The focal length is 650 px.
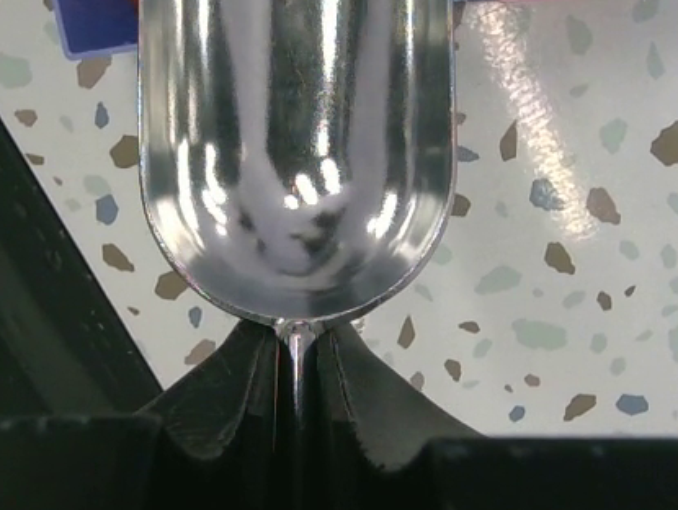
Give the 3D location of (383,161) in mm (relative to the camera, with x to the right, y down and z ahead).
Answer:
(8, -17, 114)

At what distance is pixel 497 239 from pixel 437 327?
5.4 centimetres

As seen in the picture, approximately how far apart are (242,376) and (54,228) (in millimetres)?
258

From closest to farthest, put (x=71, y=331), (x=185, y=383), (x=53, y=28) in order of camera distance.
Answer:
(x=185, y=383)
(x=53, y=28)
(x=71, y=331)

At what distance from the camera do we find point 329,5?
10.9cm

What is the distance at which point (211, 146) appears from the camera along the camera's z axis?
0.112 meters

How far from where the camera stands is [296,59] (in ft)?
0.359

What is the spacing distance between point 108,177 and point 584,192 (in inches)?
8.81

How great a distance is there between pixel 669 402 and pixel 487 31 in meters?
0.206

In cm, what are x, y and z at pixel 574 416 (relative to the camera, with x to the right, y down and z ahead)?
(12.0, 8.2, 33.9)

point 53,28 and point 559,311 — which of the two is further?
point 559,311

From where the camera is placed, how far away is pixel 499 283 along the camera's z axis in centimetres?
31.5

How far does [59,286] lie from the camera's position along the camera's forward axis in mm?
325

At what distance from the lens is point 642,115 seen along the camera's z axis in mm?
284

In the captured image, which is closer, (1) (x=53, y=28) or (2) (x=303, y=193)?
(2) (x=303, y=193)

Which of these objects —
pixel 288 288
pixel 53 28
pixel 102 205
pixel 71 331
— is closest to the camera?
pixel 288 288

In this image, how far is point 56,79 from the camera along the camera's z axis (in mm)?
291

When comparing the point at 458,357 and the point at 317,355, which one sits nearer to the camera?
the point at 317,355

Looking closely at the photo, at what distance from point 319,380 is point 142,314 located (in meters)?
0.256

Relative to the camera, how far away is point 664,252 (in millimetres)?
306

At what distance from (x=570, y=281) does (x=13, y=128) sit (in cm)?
27.8

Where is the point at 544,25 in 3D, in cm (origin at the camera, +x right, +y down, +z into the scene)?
(8.7, -9.7, 27.3)

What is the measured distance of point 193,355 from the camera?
1.110ft
